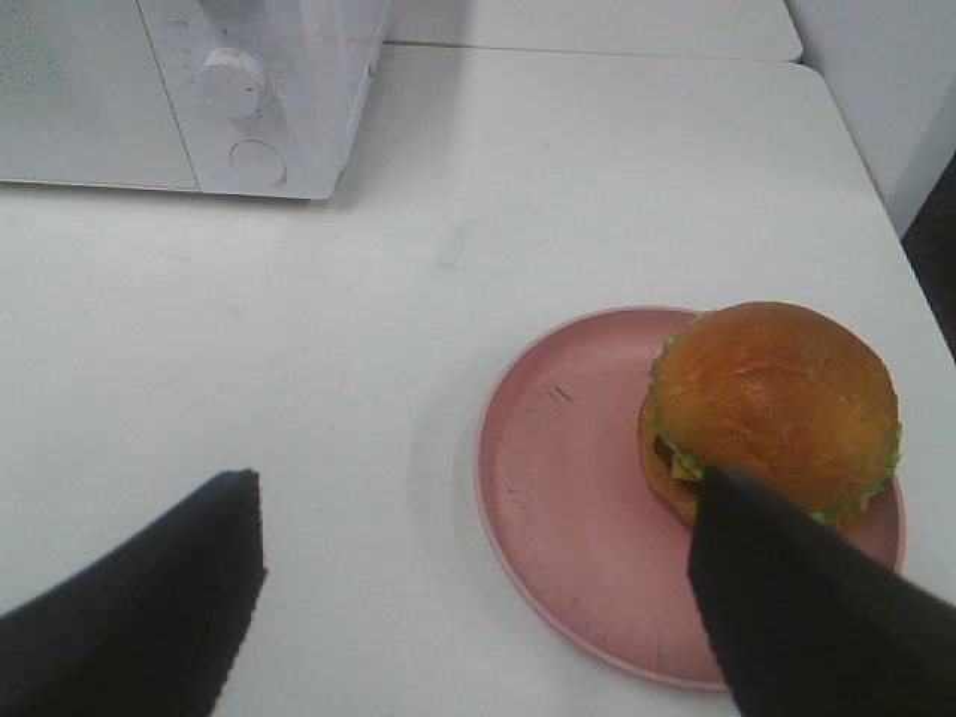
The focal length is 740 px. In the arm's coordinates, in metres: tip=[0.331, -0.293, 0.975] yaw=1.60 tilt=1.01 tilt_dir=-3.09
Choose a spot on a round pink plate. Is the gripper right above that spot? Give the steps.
Round pink plate: pixel (575, 510)
Spot straight below the gripper: below the picture
Error right in the picture ~ 0.047 m
Error up in the picture ~ 0.111 m
Picture right, in the arm's axes = (cos(yaw), sin(yaw)) = (cos(1.60), sin(1.60)) = (-0.029, 1.000)
Picture up, in the arm's axes = (-sin(yaw), cos(yaw)) = (-1.000, -0.029)
Move = error right * picture right + error up * picture up = 0.047 * (-0.029, 1.000) + 0.111 * (-1.000, -0.029) = (-0.112, 0.044) m
New position = tip + move = (0.331, -0.293) + (-0.112, 0.044) = (0.219, -0.249) m
Length of the move = sqrt((-0.112)**2 + 0.044**2) = 0.120 m
Lined up (within 0.02 m)? 0.120 >= 0.02, so no
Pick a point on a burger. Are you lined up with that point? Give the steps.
Burger: pixel (773, 404)
Spot straight below the gripper: below the picture
Error right in the picture ~ 0.121 m
Error up in the picture ~ 0.116 m
Picture right, in the arm's axes = (cos(yaw), sin(yaw)) = (cos(1.60), sin(1.60)) = (-0.029, 1.000)
Picture up, in the arm's axes = (-sin(yaw), cos(yaw)) = (-1.000, -0.029)
Move = error right * picture right + error up * picture up = 0.121 * (-0.029, 1.000) + 0.116 * (-1.000, -0.029) = (-0.120, 0.118) m
New position = tip + move = (0.331, -0.293) + (-0.120, 0.118) = (0.211, -0.175) m
Length of the move = sqrt((-0.120)**2 + 0.118**2) = 0.168 m
Lined up (within 0.02 m)? 0.168 >= 0.02, so no
